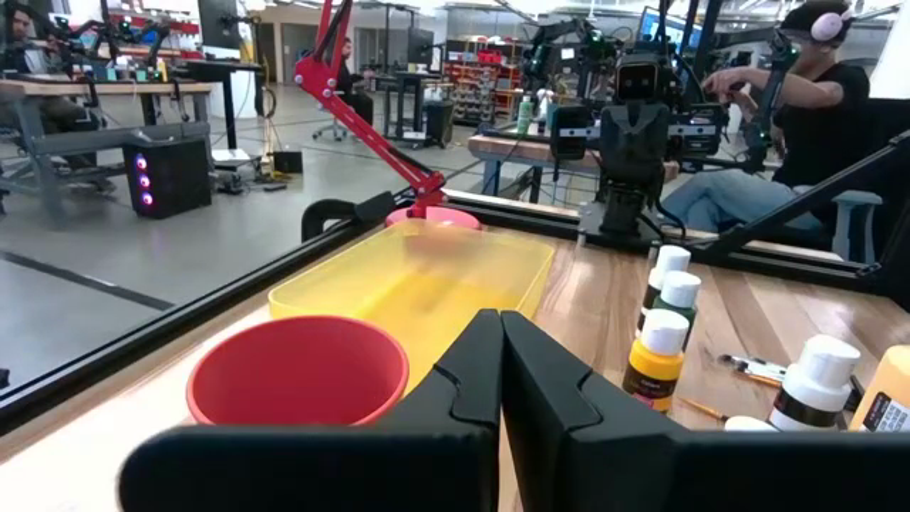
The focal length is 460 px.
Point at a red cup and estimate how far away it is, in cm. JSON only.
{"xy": [307, 370], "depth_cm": 23.3}
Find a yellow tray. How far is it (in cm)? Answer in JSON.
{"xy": [413, 282], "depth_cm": 54.3}
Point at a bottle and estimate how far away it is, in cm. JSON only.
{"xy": [656, 356], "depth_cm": 30.5}
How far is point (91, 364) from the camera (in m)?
0.35
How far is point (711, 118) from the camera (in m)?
0.53
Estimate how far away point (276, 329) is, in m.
0.22
